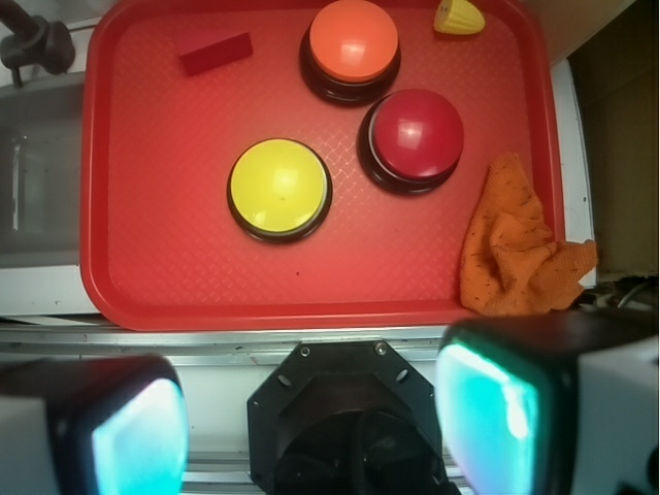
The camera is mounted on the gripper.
- If the image were rotated 90 degrees counterclockwise, would the yellow button at column 277, row 188 be below or above the red button at column 418, row 134?
= below
- Which arrow key, right or left, moves a cursor on this image from the yellow button at column 277, row 188 toward the red button at column 418, row 134?
= right
- In pixel coordinates with the origin at the top-left and y increasing downward, which has the smaller y value: the orange button at column 353, row 41 or the red button at column 418, row 134?
= the orange button
- Say someone nudges the tray at column 134, row 289 straight toward the middle of the picture. Would it slide left or right?
= right
